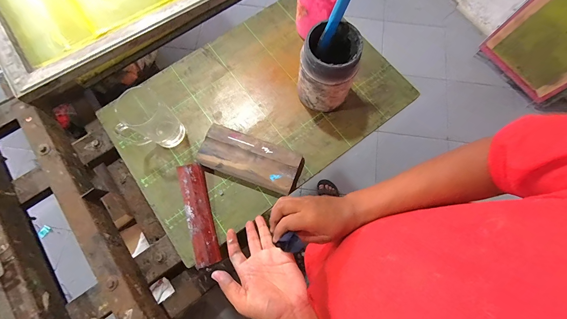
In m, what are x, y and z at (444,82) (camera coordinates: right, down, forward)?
(1.001, -0.480, 1.635)

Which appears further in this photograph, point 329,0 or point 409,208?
point 329,0

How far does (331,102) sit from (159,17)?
431mm

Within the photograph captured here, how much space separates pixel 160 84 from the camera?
590mm

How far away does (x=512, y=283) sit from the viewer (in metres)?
0.187

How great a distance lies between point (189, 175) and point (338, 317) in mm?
356

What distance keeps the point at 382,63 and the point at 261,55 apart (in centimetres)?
27.8

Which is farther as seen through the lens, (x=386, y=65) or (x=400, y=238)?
(x=386, y=65)

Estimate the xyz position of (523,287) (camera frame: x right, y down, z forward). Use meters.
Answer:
(0.165, 0.088, 0.180)

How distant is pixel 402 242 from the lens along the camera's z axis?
30.8cm

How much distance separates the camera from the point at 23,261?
1.540 ft

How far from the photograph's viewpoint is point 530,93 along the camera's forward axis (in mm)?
1583

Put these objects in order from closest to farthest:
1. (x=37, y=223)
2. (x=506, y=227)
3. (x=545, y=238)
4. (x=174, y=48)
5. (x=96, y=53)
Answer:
(x=545, y=238), (x=506, y=227), (x=96, y=53), (x=37, y=223), (x=174, y=48)

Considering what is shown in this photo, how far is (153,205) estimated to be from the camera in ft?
1.710

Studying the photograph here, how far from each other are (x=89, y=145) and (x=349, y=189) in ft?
3.920

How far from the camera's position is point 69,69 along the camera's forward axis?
55.3 centimetres

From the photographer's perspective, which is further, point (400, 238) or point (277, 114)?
point (277, 114)

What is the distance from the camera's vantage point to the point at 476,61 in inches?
63.71

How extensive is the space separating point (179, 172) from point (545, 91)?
75.90 inches

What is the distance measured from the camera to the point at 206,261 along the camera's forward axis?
1.590ft

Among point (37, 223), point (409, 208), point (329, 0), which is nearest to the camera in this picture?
point (409, 208)

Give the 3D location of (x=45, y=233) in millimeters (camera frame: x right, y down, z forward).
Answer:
(-570, 178, 628)

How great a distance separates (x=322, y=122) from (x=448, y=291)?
0.393m
